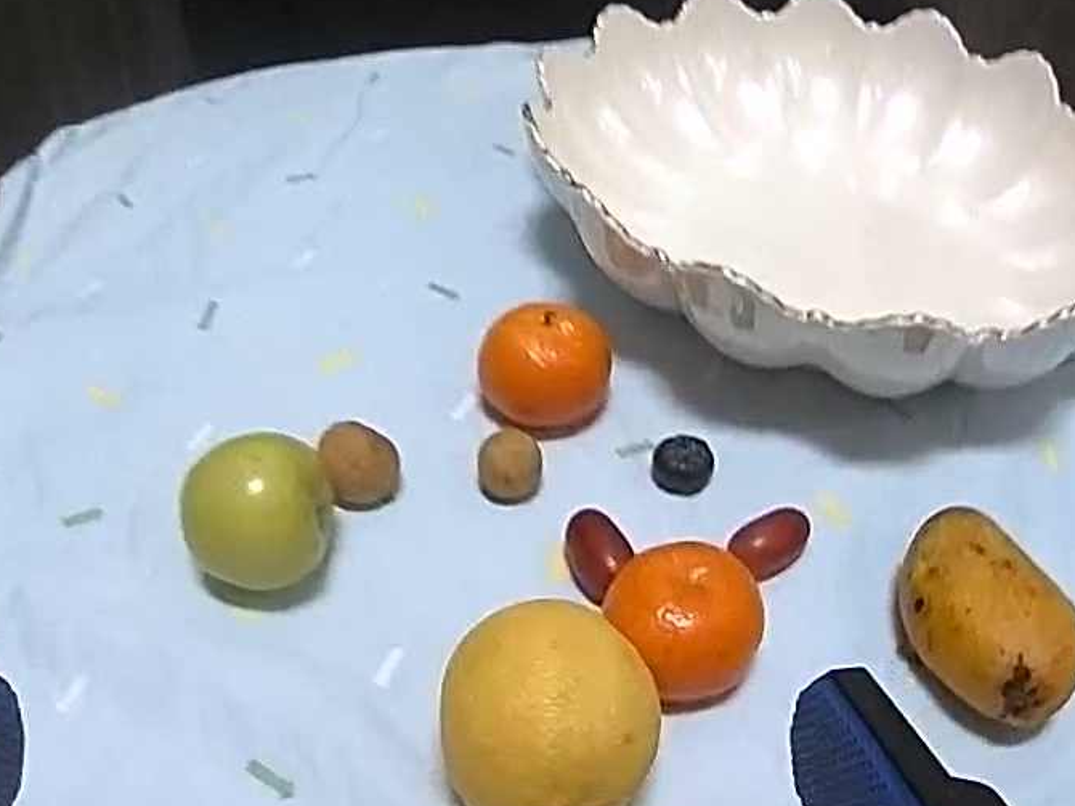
For the blueberry @ 677,463 versus the white scalloped bowl @ 892,209, the deeper object is the white scalloped bowl.
In camera coordinates, the green apple @ 259,500 has a depth of 278 mm.
In reality, the green apple @ 259,500 is 44 mm wide.
